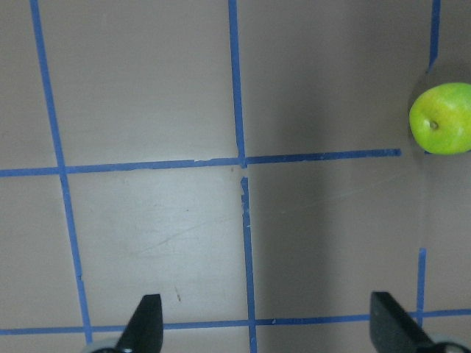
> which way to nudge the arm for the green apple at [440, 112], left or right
Right.
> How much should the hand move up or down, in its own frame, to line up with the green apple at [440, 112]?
Up 10.5 cm.
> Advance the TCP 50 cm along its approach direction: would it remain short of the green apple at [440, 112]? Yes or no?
No.
